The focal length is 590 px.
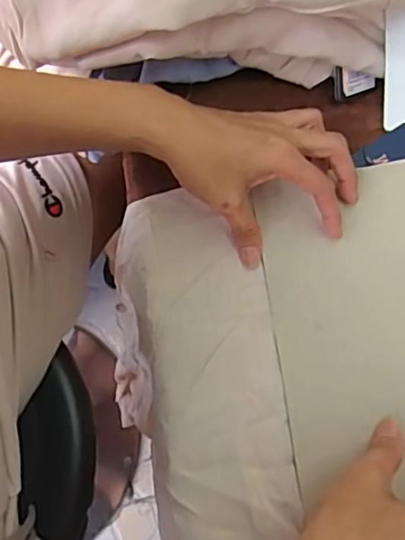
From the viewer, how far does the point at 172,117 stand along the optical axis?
367 mm

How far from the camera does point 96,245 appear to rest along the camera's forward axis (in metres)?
0.634

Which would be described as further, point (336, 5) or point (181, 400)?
point (181, 400)

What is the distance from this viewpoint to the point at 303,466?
16.73 inches

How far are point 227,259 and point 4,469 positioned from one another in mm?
230

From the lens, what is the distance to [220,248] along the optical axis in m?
0.447

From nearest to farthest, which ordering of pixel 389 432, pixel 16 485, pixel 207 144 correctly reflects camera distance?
pixel 207 144 < pixel 389 432 < pixel 16 485

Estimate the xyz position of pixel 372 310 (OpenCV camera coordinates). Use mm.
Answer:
(122, 27, 440)

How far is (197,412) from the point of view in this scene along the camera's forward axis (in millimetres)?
427

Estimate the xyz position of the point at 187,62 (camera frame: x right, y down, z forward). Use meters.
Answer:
(-0.011, -0.156, 0.423)

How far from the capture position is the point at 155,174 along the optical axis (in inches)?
17.67

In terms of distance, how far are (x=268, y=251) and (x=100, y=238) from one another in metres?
0.243

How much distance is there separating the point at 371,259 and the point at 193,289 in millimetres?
135

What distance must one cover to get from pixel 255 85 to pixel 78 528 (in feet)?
1.425

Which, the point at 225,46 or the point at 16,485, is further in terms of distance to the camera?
the point at 16,485

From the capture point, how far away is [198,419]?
42.6 cm

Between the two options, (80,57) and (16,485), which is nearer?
(80,57)

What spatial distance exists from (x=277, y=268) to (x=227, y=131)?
11.6 centimetres

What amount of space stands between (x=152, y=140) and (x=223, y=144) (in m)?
0.047

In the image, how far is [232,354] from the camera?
43.3 cm

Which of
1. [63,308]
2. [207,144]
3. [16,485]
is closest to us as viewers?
[207,144]

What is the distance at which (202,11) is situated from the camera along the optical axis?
35.2 centimetres

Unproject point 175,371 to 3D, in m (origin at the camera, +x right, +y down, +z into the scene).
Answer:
(-0.020, 0.069, 0.433)
